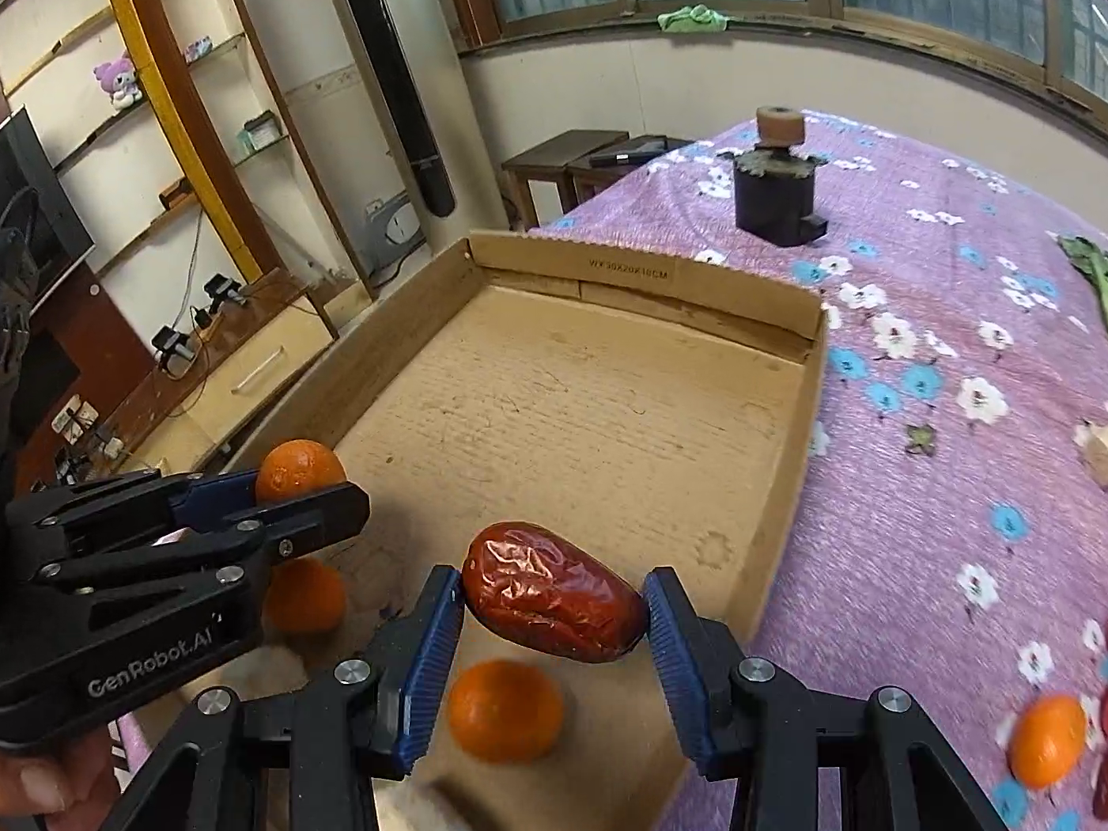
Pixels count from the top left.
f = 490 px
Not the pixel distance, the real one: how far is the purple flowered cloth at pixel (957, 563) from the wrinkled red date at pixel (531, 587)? 16.4 cm
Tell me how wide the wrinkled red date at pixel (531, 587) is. 2.7 cm
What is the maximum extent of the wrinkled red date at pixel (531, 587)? 4.7 cm
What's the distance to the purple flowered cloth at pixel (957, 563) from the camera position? 13.6 cm
